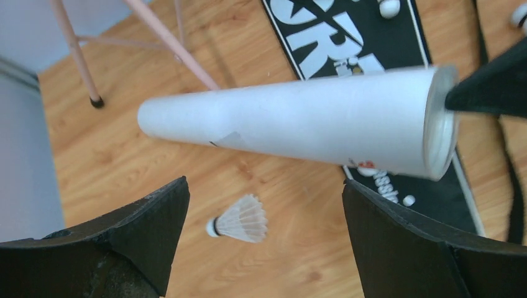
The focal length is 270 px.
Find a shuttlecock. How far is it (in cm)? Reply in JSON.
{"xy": [238, 225], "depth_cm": 33.0}
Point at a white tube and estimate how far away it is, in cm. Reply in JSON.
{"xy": [372, 119], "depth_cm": 15.3}
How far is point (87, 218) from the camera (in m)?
0.444
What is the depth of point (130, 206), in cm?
9.9
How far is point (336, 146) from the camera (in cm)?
17.6
